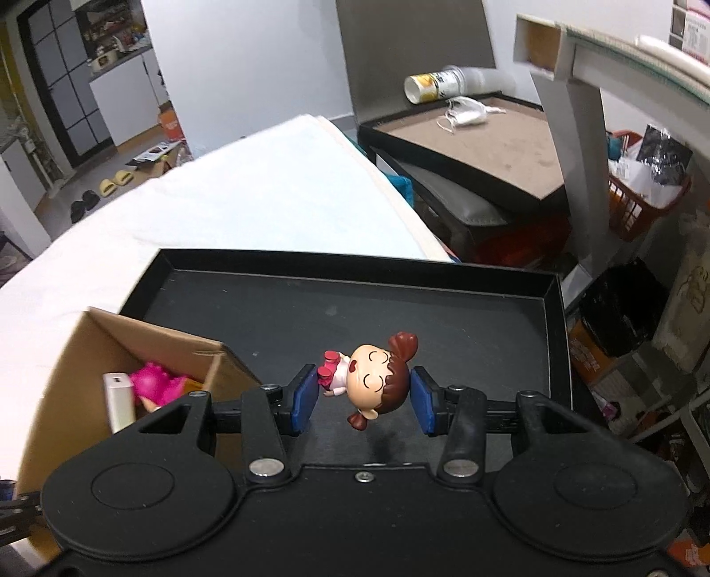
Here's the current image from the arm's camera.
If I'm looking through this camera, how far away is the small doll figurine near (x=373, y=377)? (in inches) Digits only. 4.9
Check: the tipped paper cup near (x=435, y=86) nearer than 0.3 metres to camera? No
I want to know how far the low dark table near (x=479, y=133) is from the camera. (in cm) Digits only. 52.7
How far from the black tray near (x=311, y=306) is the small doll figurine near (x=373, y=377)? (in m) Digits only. 0.172
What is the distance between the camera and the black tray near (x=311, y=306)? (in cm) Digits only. 28.8
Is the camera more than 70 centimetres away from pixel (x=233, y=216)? No
